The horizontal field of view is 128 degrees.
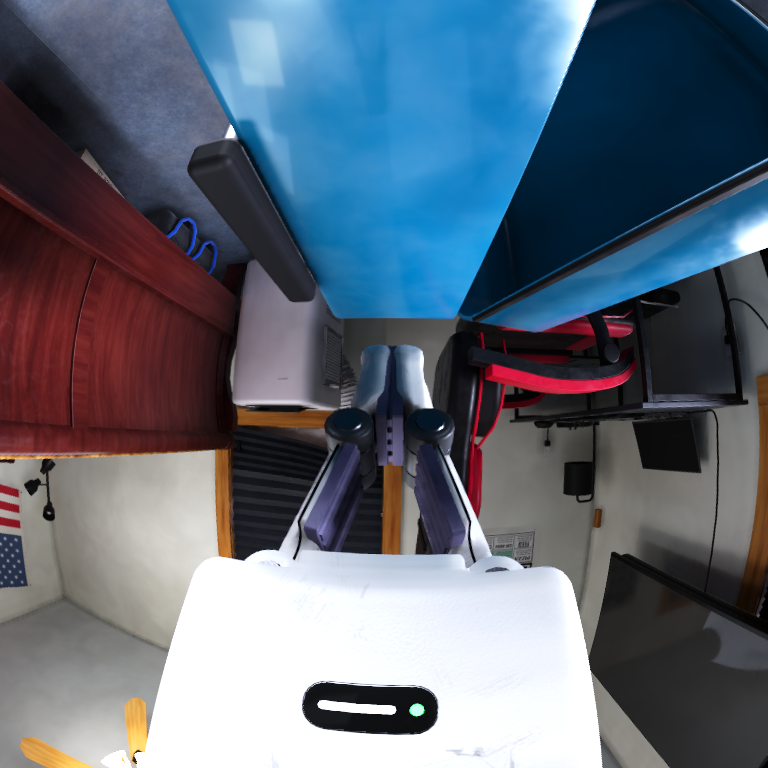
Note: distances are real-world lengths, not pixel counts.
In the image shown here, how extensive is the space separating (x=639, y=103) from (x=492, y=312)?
0.967 ft

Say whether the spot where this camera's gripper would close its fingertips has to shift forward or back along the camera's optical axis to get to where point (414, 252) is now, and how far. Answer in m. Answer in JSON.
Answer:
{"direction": "forward", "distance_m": 0.082}

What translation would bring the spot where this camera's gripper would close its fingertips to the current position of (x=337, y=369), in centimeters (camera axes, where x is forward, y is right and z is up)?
(135.1, -20.6, 6.5)

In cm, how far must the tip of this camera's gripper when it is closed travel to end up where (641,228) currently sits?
18.4

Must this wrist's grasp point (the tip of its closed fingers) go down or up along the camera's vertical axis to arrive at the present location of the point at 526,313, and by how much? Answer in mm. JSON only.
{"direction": "up", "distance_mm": 73}

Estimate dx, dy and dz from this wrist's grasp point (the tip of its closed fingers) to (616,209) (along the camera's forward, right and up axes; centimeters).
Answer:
(12.3, 23.1, 17.8)

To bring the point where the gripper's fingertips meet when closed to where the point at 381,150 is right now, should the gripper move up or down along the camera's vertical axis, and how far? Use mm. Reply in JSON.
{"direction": "up", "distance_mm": 103}

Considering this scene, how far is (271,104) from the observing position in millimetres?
95

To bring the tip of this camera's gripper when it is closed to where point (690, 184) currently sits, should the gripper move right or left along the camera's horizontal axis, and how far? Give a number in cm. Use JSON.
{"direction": "right", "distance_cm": 25.8}

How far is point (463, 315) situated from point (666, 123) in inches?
12.32

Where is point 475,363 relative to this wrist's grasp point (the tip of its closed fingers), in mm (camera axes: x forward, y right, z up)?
(638, 208, 49)

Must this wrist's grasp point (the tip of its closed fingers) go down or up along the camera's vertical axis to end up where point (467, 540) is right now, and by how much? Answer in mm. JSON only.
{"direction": "down", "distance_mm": 36}

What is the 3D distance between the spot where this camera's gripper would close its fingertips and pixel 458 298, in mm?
189

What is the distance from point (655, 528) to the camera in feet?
3.755

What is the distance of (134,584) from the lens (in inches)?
69.50

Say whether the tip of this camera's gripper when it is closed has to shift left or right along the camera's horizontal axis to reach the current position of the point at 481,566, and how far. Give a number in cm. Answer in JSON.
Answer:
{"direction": "right", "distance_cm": 1.7}

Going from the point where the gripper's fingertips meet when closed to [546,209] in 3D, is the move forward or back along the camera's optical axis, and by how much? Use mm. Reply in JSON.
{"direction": "forward", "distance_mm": 225}

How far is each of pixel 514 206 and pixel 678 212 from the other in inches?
13.29

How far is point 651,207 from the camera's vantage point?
0.219 meters

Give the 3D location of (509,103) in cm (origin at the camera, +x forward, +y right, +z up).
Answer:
(9.2, 4.7, 10.5)
